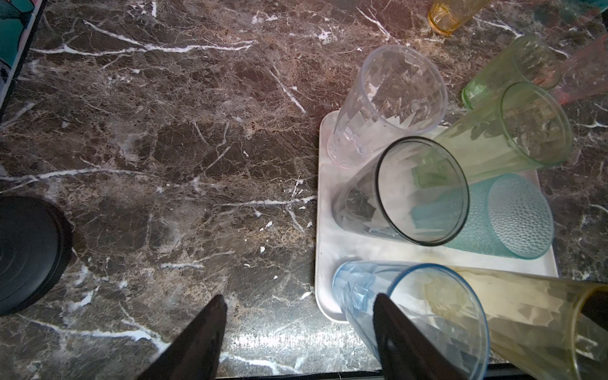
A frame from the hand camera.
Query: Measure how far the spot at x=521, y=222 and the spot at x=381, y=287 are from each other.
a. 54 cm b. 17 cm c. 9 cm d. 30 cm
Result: b
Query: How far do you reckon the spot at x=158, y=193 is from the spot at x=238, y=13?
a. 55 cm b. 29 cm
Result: b
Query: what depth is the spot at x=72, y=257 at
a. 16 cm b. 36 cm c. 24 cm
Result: c
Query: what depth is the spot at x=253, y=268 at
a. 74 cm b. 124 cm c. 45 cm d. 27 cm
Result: d
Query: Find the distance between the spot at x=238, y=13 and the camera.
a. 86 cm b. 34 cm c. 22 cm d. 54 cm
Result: b
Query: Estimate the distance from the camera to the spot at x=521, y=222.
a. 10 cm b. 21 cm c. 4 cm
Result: b
